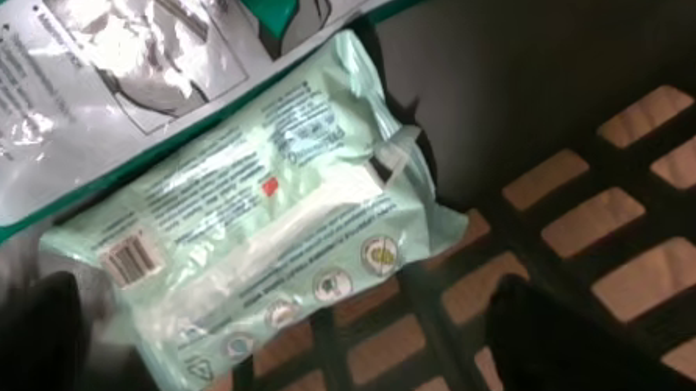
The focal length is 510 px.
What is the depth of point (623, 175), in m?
0.149
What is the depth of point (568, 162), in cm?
16.4
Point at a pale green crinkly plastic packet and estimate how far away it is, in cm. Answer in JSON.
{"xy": [264, 229], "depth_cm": 16.6}
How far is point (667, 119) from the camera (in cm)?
15.3
